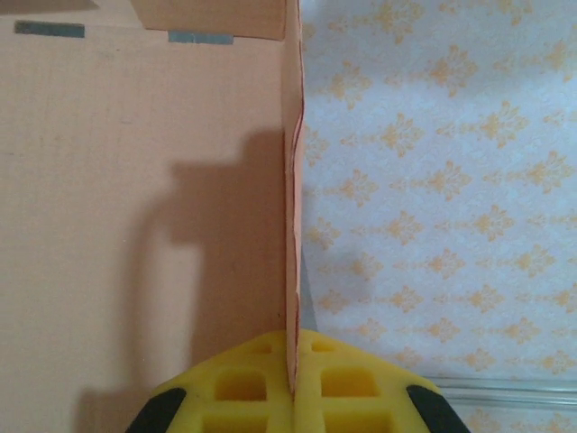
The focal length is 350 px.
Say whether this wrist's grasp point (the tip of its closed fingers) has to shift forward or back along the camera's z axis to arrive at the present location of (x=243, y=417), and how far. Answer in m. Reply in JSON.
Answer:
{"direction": "back", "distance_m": 0.034}

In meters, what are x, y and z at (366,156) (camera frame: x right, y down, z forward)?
(0.103, -0.079, 0.486)

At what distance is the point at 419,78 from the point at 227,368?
0.441 m

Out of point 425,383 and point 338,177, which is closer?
point 425,383

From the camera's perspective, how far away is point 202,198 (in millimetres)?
111

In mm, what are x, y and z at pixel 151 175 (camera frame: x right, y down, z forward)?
(-46, -12, 114)

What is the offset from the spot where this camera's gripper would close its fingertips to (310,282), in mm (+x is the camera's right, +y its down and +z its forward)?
(32, 84, 517)

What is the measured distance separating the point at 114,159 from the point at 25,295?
0.051 m

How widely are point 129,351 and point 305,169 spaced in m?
0.421

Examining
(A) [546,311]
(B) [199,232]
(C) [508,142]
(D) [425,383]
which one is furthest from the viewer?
(A) [546,311]

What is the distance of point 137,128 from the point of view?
0.119 metres

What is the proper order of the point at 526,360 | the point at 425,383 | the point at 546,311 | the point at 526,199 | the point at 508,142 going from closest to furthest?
the point at 425,383, the point at 508,142, the point at 526,199, the point at 546,311, the point at 526,360

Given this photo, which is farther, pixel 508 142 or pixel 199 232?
pixel 508 142

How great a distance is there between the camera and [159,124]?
118mm

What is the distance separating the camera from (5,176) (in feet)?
0.392

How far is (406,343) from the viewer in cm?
64.4

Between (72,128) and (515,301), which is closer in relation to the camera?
(72,128)

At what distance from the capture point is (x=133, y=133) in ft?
0.389

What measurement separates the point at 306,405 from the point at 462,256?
54.5 centimetres

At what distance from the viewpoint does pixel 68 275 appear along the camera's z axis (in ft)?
0.367

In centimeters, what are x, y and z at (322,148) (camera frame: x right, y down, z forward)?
(4.2, -9.1, 49.1)

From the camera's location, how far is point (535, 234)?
0.500 metres

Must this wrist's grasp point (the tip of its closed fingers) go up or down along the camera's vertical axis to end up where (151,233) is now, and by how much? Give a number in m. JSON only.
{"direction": "up", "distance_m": 0.029}

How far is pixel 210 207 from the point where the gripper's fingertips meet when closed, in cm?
4.8

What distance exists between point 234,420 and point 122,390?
0.066 meters

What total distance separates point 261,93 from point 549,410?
768mm

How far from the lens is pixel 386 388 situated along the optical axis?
0.063 meters
